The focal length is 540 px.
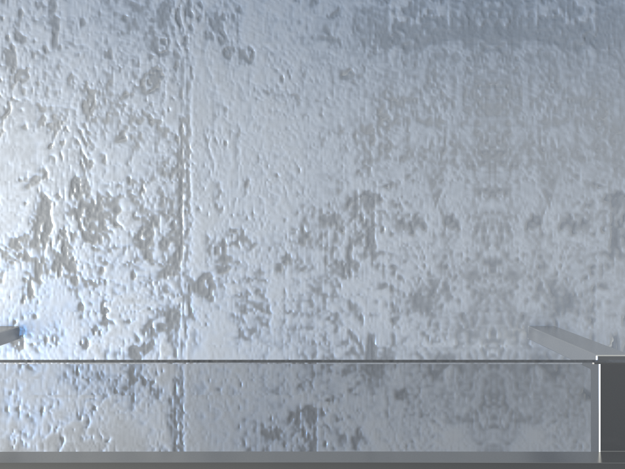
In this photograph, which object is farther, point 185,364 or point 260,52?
point 260,52

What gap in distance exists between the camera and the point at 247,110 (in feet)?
2.09

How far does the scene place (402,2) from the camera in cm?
64

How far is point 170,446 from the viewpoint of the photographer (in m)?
0.45

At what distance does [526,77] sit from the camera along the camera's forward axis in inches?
25.1

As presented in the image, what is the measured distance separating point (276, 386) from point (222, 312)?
0.21 meters

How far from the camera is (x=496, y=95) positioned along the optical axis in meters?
0.64

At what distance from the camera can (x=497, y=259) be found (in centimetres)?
64

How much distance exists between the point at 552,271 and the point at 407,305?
6.9 inches

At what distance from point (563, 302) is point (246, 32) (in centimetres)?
49

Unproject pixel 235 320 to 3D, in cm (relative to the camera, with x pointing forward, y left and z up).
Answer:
(64, 9, -10)

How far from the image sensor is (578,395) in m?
0.45

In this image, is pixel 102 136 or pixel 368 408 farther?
pixel 102 136

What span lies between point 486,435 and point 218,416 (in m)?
0.22

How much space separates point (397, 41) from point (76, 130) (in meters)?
0.39

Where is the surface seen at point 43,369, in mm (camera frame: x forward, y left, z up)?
(447, 222, -111)

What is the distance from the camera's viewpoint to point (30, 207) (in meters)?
0.64

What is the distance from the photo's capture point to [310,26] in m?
0.64

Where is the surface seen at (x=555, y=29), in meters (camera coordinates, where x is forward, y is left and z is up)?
(0.64, -0.29, 0.24)

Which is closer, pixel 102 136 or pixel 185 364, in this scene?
pixel 185 364

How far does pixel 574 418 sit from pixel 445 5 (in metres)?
0.47
